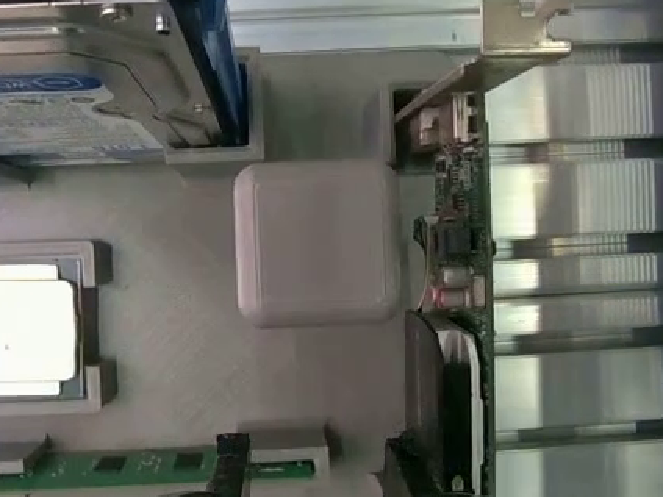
farther from viewpoint the square processor chip at (21, 328) vs the gpu at (463, 241)	the square processor chip
camera range to the surface at (66, 253)	227 millimetres
camera range to the hard drive at (11, 85)	126 millimetres
camera depth of the surface at (632, 16)	264 millimetres
